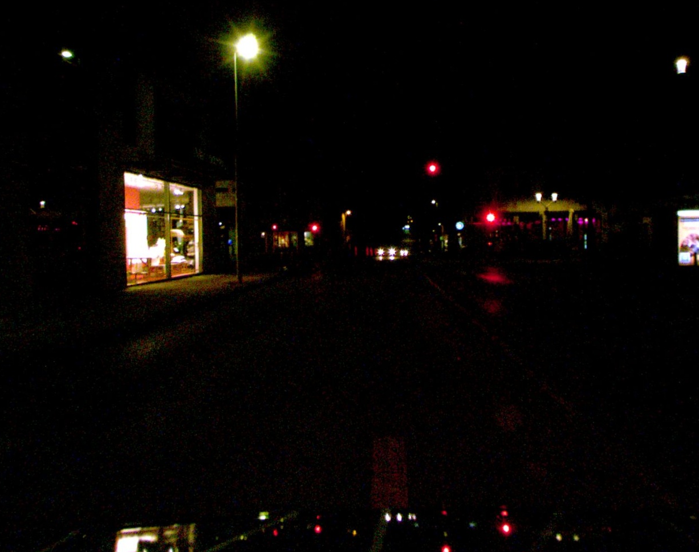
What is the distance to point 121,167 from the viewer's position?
617 inches

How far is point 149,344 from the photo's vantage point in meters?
8.91

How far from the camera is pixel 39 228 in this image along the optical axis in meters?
15.0

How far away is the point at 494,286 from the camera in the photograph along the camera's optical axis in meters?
16.4

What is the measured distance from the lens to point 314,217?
53.2 metres

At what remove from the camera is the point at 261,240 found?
5443 centimetres

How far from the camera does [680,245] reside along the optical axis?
16777mm

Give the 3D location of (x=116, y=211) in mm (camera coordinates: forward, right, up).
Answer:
(15542, -6617, 1934)

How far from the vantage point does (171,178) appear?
18.3 m

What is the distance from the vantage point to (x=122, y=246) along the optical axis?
15.9 metres

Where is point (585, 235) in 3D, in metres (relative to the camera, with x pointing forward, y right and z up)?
(33.24, 15.89, 2.73)

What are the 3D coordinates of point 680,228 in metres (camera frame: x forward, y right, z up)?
(16.75, 11.37, 1.64)
